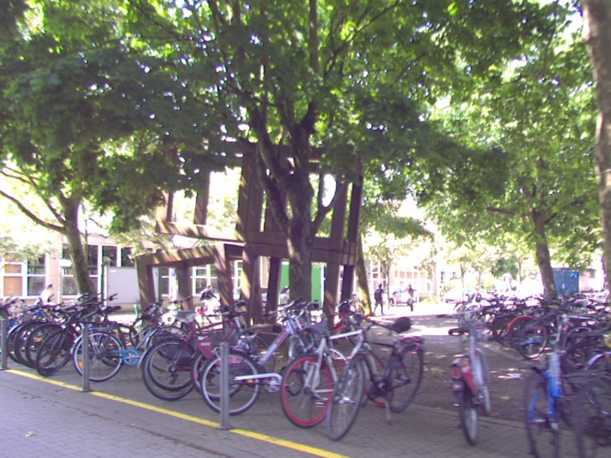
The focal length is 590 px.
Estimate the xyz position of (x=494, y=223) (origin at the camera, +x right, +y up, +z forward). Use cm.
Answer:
(1157, 33, 3529)

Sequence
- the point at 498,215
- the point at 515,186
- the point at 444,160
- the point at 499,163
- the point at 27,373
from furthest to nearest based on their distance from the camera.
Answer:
the point at 498,215, the point at 444,160, the point at 515,186, the point at 499,163, the point at 27,373

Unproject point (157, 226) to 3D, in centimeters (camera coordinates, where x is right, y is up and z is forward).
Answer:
(-337, 3, 1402)

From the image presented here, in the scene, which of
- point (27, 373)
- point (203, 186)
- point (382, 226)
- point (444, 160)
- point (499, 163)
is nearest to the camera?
point (203, 186)

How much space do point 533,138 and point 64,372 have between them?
958cm

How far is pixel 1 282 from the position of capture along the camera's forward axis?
32807mm

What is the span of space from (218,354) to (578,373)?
521 centimetres

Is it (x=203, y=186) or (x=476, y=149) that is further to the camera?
(x=476, y=149)

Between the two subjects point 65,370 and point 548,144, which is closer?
point 65,370

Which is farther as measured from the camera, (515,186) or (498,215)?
(498,215)

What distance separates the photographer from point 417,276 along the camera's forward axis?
5899 cm

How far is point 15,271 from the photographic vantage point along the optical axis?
1317 inches

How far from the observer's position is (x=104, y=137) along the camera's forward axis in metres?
7.37

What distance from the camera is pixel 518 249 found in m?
45.2

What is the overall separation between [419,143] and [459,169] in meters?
6.12

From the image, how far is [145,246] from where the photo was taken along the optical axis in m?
38.1

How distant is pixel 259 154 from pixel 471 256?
108 ft

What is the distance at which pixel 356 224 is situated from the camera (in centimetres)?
1482

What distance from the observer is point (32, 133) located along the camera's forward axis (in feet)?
26.1

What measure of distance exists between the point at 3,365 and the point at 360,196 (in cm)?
852

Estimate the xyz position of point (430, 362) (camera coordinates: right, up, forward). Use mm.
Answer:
(2093, -2166, 9594)

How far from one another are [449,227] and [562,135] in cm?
2196

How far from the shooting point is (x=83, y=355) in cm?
944
